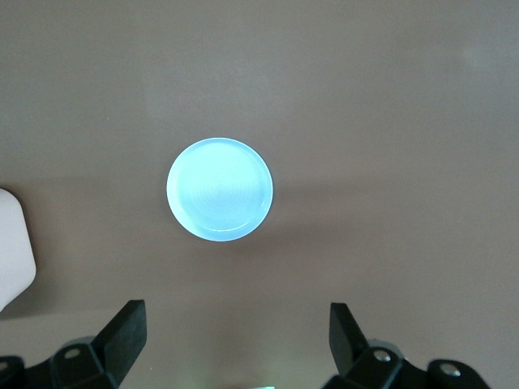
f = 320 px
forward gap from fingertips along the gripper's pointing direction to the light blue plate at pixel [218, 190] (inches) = 16
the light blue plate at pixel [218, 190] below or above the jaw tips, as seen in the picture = above
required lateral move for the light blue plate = left
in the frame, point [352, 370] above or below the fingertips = below
